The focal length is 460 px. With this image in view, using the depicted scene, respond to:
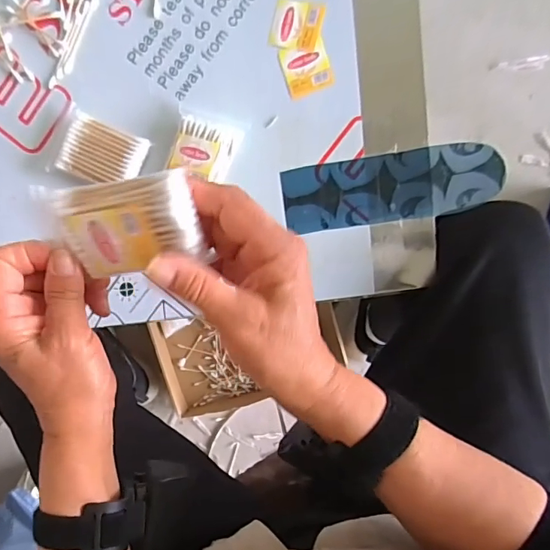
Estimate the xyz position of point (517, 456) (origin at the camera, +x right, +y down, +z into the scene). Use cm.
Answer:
(18.7, 14.8, 37.1)

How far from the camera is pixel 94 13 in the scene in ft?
1.567

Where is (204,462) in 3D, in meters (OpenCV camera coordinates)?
(-0.075, 0.198, 0.449)

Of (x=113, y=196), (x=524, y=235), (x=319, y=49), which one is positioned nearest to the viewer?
(x=113, y=196)

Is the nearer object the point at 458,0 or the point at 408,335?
the point at 408,335

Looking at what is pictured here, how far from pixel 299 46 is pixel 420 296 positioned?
251mm

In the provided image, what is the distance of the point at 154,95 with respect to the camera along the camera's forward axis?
0.471 metres

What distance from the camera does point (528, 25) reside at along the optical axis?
1.023 m

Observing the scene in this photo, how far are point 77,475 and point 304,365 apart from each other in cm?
15.4

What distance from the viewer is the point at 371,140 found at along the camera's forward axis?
479mm

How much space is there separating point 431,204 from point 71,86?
356 mm

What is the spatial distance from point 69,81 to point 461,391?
45.8 centimetres

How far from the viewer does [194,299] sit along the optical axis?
23.4cm

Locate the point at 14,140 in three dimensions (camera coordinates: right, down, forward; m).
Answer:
(-0.259, -0.125, 0.461)

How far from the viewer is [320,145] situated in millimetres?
472

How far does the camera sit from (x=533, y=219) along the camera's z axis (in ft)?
1.461

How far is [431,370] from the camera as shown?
1.415 ft

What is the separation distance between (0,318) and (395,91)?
397mm

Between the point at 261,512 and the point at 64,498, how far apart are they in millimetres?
205

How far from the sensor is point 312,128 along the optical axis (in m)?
0.473

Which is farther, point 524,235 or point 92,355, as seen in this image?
point 524,235

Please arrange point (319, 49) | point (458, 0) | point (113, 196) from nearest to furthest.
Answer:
point (113, 196), point (319, 49), point (458, 0)
